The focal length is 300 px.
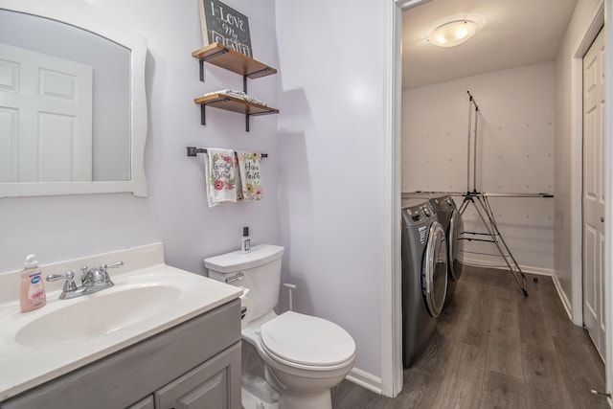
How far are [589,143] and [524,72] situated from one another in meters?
1.83

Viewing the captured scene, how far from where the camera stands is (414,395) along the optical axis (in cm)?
160

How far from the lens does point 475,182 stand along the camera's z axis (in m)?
3.81

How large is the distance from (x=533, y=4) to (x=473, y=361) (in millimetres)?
2605

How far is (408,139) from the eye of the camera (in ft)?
14.0

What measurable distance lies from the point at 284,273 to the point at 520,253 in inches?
126

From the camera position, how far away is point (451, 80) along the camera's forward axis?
3887 mm

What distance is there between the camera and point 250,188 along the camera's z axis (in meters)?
1.65

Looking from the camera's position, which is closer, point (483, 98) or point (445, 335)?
point (445, 335)

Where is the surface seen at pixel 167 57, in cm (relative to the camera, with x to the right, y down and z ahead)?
(-64, -68, 137)

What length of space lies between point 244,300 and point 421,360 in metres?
1.32

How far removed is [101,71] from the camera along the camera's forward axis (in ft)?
3.80

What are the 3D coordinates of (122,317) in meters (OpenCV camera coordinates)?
(-0.66, 0.40, 1.05)

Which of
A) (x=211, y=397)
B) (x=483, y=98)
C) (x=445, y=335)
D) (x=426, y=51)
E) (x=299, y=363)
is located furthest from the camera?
(x=483, y=98)

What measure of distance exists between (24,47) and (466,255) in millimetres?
4433

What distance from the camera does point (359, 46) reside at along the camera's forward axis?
161 cm

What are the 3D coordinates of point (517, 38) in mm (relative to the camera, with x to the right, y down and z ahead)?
(1972, -1548, 2764)

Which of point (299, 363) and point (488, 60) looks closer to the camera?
point (299, 363)

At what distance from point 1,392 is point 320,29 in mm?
1947

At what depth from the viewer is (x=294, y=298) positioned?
1.98 meters

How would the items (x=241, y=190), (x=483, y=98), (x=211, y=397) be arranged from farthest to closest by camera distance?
(x=483, y=98) > (x=241, y=190) > (x=211, y=397)

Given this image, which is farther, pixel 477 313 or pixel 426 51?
pixel 426 51

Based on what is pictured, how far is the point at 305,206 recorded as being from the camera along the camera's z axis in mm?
1891
